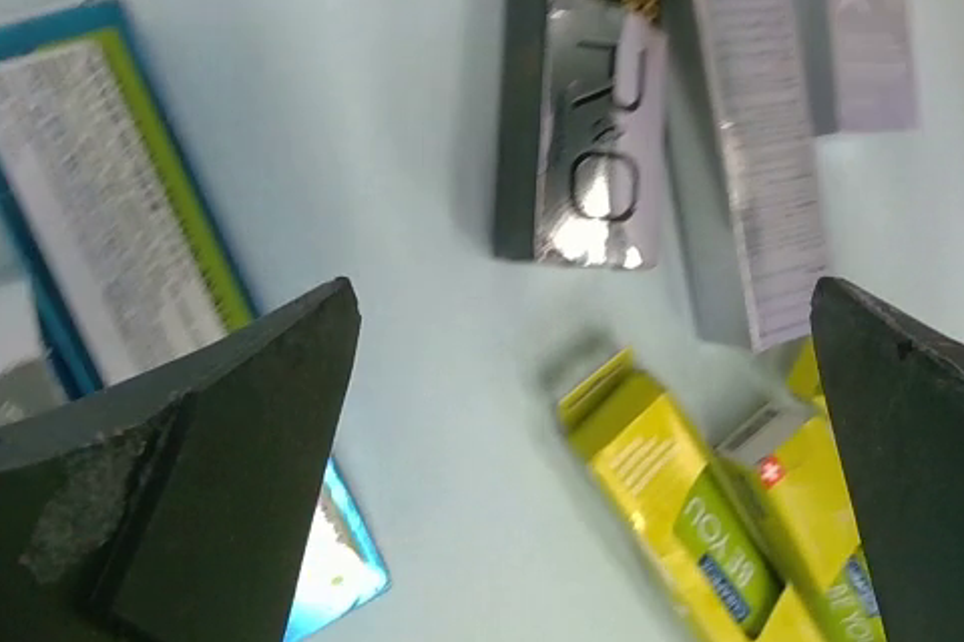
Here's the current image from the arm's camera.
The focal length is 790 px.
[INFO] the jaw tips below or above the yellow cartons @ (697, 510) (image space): Above.
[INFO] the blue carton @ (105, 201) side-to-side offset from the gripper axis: Left: 12.5 centimetres.
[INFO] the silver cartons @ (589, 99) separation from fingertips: 12.3 centimetres.
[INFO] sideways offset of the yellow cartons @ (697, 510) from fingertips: Right: 4.2 centimetres.
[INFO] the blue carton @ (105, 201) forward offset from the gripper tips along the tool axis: 4.9 centimetres.
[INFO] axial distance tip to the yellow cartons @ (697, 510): 1.8 centimetres.
